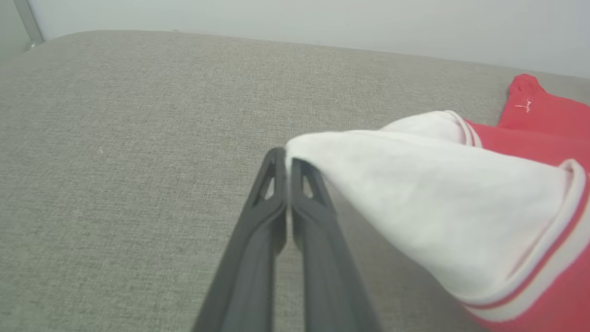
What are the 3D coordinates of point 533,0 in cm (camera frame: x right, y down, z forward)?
(41.8, -28.7, 51.0)

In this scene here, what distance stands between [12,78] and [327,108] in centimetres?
32.0

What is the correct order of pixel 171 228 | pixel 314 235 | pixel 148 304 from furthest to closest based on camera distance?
pixel 171 228 → pixel 148 304 → pixel 314 235

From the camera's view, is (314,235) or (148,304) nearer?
(314,235)

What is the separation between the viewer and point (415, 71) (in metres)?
0.38

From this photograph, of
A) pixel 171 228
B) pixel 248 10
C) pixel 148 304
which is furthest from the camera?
pixel 248 10

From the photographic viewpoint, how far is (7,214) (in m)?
0.20

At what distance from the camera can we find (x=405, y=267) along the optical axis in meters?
0.19

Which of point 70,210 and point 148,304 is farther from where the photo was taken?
point 70,210

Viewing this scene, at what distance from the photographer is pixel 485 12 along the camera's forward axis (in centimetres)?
52.8

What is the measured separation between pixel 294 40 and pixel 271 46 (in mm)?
198

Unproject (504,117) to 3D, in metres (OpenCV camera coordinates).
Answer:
(0.206, -0.047, 0.302)

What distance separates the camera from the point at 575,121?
1.014 feet

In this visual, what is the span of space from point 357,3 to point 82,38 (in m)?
0.42

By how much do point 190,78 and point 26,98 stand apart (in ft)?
0.48

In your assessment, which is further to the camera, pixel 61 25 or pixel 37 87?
pixel 61 25

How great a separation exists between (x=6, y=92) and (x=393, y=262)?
1.200 feet

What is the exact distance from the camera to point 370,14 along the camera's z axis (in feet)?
1.78

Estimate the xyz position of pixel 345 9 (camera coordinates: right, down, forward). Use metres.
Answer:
(0.089, -0.277, 0.538)

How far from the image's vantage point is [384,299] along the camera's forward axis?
0.588 ft

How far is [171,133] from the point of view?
255 mm

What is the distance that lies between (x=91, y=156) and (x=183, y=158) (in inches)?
2.60

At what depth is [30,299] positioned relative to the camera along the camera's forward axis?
168 millimetres
